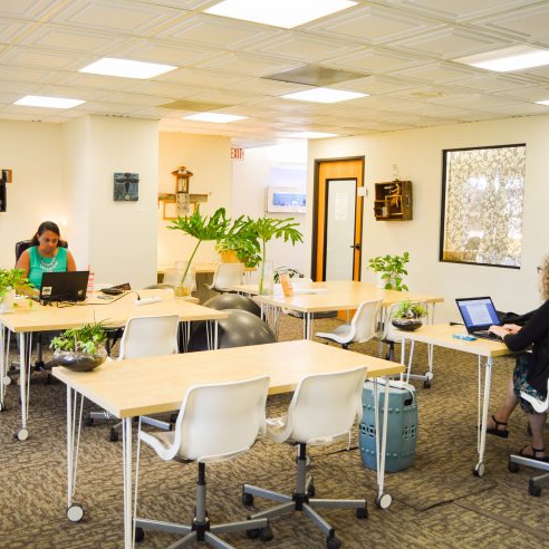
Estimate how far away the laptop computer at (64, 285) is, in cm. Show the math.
Edges: (39, 288), (87, 286)
Real size ≈ 38.0 cm
Apparent size = sqrt((87 - 39)^2 + (288 - 286)^2) = 48 px
Focal length ≈ 680 px
Depth = focal length * real size / apparent size = 680 * 38.0 / 48 = 538.3 cm
